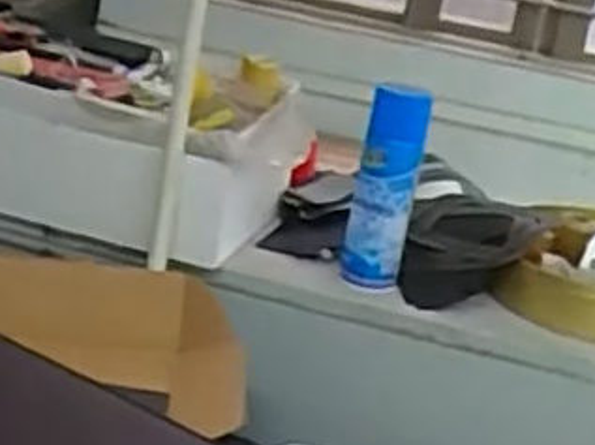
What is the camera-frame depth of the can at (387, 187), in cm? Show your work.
Edge pixels: (408, 85), (363, 288)
Real size parallel to the image plane: about 22.7 cm
Apparent size = sqrt((408 - 363)^2 + (288 - 85)^2) = 208 px
Focal length: about 1140 px
Depth = focal length * real size / apparent size = 1140 * 22.7 / 208 = 124.4 cm
